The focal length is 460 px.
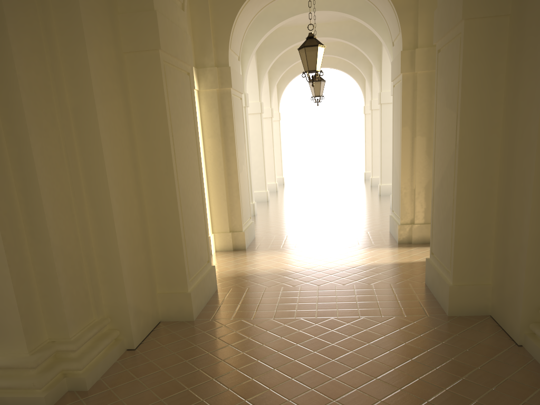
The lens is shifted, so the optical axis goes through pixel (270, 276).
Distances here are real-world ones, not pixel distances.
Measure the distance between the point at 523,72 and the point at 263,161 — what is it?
14.9 m

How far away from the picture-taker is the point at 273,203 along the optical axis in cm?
1892

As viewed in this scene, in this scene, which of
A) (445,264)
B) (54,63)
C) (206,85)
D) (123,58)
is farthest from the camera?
(206,85)

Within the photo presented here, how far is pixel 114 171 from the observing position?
538 cm

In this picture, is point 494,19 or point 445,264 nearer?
point 494,19

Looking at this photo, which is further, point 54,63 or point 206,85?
point 206,85

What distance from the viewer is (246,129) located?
15208 mm

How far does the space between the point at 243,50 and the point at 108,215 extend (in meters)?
11.3

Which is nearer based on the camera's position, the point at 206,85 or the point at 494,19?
the point at 494,19

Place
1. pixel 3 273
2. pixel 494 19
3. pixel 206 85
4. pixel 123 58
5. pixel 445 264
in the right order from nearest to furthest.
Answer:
1. pixel 3 273
2. pixel 494 19
3. pixel 123 58
4. pixel 445 264
5. pixel 206 85

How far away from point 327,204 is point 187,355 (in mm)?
12819

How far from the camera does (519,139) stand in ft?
16.4

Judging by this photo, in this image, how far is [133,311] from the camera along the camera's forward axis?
228 inches

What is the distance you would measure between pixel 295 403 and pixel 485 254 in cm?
333

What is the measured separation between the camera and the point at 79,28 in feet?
15.7

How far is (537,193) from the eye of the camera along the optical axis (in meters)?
4.72

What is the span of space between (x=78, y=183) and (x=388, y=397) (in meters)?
4.01

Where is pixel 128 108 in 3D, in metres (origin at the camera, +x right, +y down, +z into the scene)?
(-1.78, -2.11, 5.82)

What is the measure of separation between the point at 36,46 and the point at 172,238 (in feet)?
8.82

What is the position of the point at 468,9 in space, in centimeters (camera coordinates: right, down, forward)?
(222, -299, 517)

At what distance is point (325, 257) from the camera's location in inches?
382

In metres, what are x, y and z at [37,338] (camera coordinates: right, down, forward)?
(-2.43, 0.65, 4.82)

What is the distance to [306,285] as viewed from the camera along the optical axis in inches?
312
